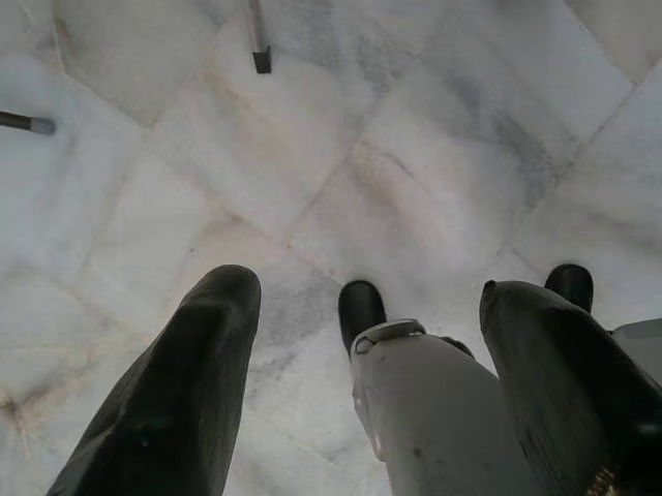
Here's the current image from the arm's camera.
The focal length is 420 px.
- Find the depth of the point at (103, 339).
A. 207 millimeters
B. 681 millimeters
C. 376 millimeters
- B
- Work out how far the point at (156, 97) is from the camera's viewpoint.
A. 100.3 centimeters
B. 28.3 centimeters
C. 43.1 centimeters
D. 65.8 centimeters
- D
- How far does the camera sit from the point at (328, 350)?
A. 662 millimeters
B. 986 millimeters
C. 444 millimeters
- A
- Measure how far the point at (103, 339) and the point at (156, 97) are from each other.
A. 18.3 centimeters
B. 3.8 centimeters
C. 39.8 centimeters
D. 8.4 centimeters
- C
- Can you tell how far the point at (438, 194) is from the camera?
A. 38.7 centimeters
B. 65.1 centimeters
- B
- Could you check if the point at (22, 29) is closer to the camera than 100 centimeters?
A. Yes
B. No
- A
